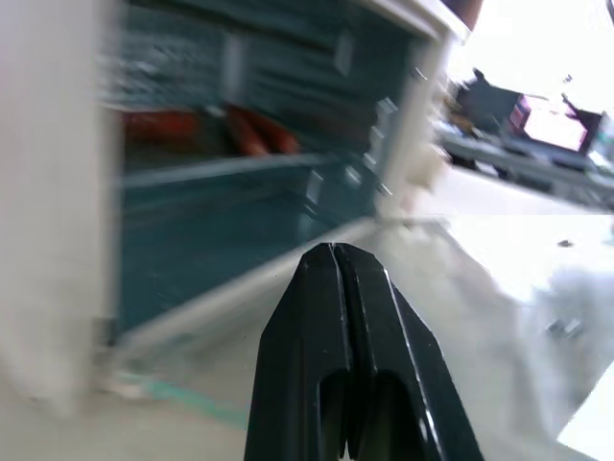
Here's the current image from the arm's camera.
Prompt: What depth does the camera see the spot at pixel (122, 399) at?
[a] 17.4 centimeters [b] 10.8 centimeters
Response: a

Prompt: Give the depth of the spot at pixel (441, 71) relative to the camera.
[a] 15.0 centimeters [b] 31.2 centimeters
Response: b

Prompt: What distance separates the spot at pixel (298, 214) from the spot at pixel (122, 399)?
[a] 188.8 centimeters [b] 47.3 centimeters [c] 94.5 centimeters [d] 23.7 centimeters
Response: d

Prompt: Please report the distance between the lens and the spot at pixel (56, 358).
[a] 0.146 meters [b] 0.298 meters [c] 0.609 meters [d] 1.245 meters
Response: a

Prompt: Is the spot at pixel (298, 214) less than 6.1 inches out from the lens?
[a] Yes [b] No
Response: b

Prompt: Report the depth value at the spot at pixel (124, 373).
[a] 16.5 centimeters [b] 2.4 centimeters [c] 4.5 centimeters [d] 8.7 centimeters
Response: a

